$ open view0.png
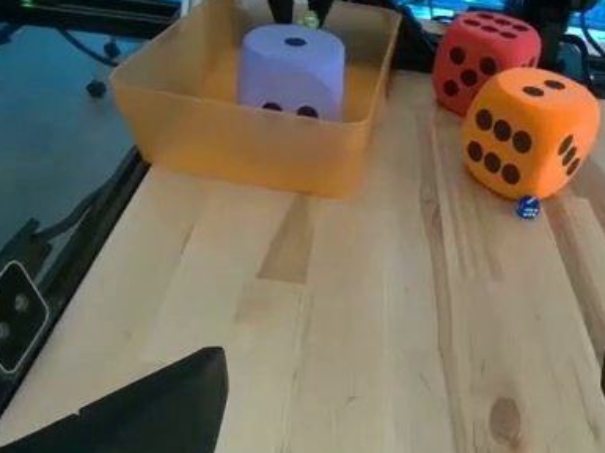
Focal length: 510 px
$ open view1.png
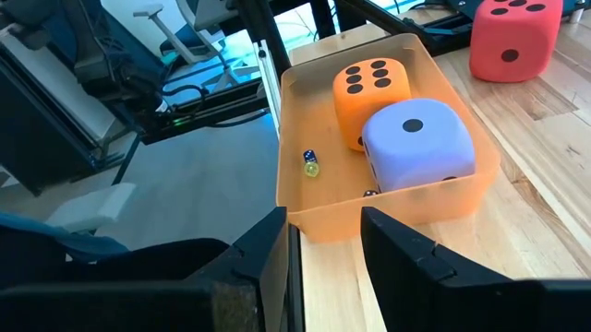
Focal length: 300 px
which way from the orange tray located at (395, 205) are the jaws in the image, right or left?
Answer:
Left
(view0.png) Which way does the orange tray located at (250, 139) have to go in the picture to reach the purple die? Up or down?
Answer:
Up
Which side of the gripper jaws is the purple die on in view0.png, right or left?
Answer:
Left
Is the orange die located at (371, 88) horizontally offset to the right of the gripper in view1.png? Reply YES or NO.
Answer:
YES
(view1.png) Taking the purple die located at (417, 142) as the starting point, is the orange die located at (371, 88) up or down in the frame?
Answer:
Up
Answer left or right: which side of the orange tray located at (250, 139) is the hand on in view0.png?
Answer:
Right
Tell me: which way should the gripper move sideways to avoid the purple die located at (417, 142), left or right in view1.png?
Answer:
Left
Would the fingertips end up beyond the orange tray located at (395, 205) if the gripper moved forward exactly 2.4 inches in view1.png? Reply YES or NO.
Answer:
NO
